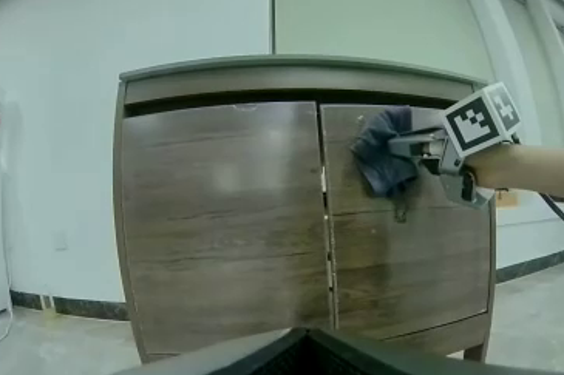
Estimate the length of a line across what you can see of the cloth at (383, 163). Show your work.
Real size ≈ 14.2 cm
Endpoints: (379, 113), (387, 196)
Size in pixels = √((387 - 379)² + (196 - 113)²) = 83 px
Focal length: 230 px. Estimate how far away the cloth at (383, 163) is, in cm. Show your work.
Distance from the camera = focal length · real size / size in pixels = 230 · 14.2 / 83 = 39.3 cm
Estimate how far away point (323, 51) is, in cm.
111.6
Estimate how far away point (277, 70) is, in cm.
37.4
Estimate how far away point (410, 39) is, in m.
1.140
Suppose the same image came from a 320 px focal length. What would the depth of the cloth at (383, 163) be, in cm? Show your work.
Distance from the camera = focal length · real size / size in pixels = 320 · 14.2 / 83 = 54.7 cm
